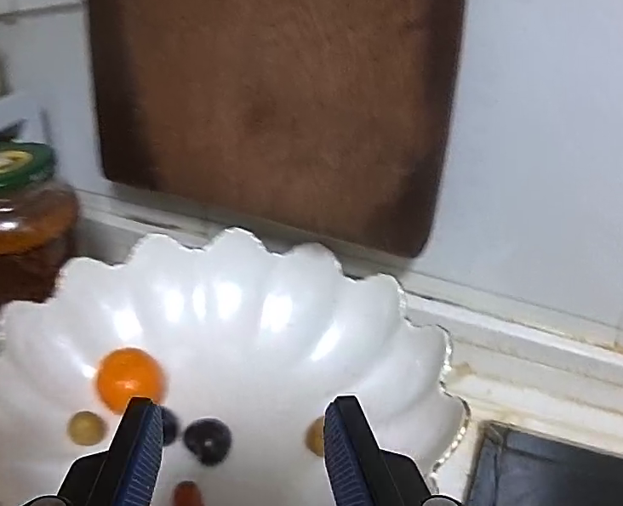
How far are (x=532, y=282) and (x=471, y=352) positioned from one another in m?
0.07

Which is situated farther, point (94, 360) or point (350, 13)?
point (94, 360)

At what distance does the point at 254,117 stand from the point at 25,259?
181mm

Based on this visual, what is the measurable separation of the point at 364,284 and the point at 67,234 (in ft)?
0.69

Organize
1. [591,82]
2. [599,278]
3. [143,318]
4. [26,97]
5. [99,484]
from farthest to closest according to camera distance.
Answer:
[26,97]
[143,318]
[599,278]
[591,82]
[99,484]

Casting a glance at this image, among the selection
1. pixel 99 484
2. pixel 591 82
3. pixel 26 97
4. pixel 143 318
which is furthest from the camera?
pixel 26 97

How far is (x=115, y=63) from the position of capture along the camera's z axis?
1.148 ft

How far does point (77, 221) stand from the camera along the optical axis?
0.35 metres

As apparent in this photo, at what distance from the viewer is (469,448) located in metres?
0.32

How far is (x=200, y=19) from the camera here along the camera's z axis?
1.016 feet

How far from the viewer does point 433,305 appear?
0.38 meters

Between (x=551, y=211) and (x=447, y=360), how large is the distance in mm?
120

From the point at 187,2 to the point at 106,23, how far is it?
7.4 cm

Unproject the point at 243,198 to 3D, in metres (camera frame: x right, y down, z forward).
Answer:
(-0.047, -0.038, 0.363)

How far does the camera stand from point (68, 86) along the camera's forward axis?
414 mm

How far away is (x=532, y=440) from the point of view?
0.32 m

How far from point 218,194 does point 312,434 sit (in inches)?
7.02

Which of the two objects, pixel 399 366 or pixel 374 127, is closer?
pixel 374 127

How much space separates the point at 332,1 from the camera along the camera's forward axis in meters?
0.27

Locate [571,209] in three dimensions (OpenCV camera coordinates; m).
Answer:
(0.169, -0.028, 0.309)

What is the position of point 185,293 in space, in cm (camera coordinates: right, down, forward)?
(-9.3, 3.0, 37.9)

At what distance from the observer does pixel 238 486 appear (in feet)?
0.91

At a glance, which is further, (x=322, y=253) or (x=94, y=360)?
(x=322, y=253)
